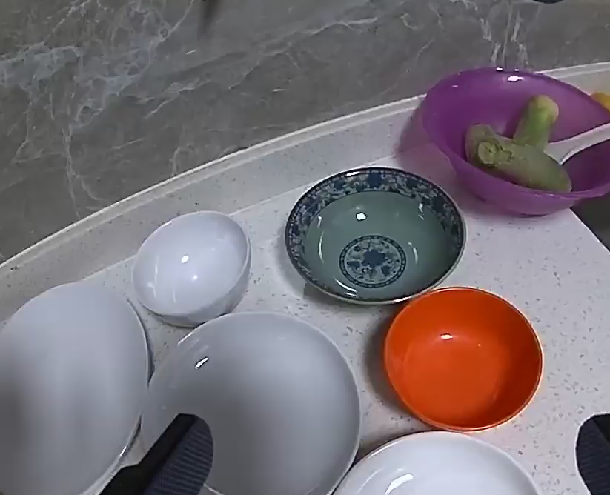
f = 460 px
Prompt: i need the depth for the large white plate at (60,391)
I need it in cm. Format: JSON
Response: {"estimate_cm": 37.6}

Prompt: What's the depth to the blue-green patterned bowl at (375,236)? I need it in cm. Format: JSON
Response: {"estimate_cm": 43.6}

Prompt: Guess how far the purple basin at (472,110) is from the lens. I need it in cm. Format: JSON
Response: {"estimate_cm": 48.7}

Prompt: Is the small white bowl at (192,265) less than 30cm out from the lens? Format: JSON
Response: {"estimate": false}

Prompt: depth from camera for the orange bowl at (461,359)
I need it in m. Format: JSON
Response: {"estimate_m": 0.344}

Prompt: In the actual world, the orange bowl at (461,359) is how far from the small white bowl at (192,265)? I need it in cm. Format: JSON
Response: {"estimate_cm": 26.9}

